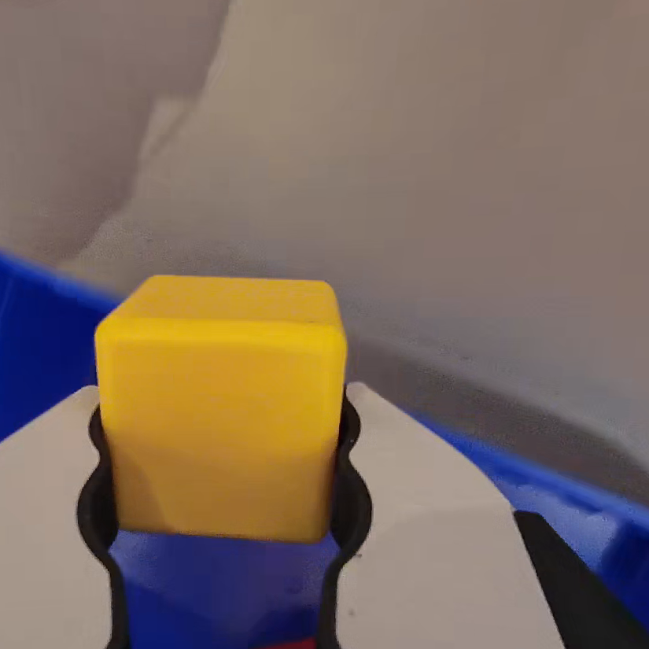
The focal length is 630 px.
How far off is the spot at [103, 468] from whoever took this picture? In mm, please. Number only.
95
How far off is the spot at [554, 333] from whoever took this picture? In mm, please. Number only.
281
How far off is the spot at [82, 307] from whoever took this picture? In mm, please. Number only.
273
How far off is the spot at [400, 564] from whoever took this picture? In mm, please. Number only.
81
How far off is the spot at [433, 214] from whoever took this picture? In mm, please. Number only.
285
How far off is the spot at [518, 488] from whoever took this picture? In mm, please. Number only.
279
